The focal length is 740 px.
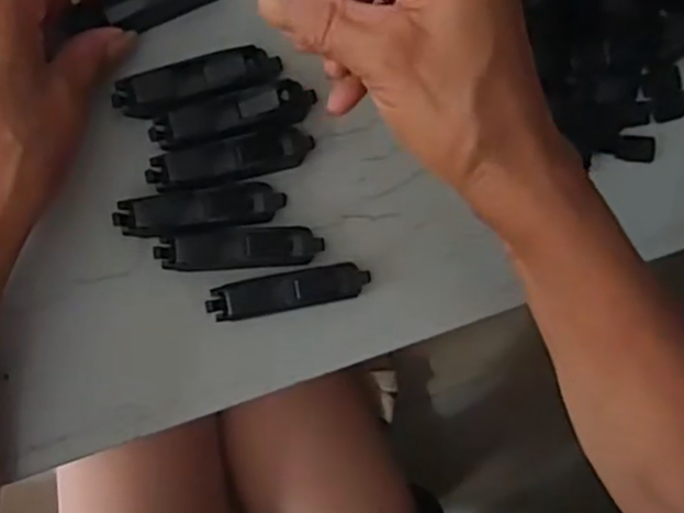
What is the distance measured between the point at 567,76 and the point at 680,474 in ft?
0.612

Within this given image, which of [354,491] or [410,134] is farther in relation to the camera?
[354,491]

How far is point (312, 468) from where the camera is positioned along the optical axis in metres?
0.466

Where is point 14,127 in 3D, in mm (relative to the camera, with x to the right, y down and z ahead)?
(-123, -47, 276)

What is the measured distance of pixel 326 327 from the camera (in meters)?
0.348

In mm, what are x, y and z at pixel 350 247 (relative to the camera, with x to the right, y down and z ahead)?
(3, -3, 354)

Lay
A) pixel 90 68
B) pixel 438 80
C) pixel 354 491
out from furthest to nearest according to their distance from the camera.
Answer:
pixel 354 491
pixel 90 68
pixel 438 80

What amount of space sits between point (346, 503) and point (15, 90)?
31.9cm

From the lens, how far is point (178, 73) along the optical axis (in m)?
0.339

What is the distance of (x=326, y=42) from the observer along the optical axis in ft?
0.880

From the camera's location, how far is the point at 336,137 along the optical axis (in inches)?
14.22

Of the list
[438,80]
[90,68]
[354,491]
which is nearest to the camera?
[438,80]

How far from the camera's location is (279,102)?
338 mm

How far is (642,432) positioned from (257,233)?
7.22 inches

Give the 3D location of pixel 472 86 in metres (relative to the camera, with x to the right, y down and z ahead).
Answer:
(0.040, -0.052, 0.247)

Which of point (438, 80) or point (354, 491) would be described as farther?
point (354, 491)

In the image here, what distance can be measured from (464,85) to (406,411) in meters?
0.727

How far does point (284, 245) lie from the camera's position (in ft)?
1.142

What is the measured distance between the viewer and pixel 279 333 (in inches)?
13.48

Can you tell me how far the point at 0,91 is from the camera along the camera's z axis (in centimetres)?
27.2

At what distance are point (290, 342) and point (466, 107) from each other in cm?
14.4

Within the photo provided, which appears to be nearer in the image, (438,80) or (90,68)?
(438,80)

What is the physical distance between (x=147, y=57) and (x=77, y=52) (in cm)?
3.8
